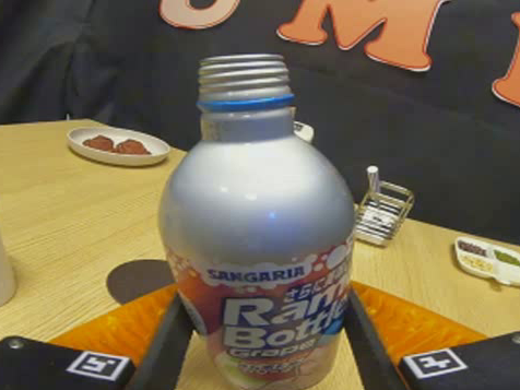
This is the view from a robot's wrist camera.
The camera is separated from the little dish at column 494, row 261 by 48.9 centimetres.
The real width of the bottle at column 259, row 237 is roughly 5.8 centimetres.
The bottle at column 259, row 237 and the little dish at column 494, row 261 sit about 58.9 centimetres from each other.
